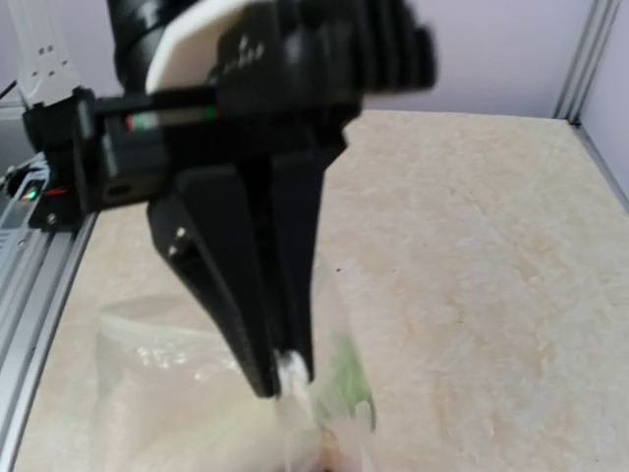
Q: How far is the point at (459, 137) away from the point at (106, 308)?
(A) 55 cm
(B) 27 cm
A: (A)
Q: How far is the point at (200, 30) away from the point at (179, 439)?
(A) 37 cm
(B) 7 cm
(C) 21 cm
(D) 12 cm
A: (A)
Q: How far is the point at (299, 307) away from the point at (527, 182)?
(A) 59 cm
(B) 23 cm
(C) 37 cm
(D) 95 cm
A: (A)
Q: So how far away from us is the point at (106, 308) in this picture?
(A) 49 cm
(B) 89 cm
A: (A)
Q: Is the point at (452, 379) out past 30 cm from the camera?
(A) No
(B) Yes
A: (B)
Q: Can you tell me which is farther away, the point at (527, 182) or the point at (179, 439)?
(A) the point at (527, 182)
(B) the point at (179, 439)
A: (A)
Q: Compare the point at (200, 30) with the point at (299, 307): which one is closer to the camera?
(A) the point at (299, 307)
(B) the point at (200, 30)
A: (B)
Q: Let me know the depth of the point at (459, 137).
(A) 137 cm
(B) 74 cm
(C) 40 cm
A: (B)
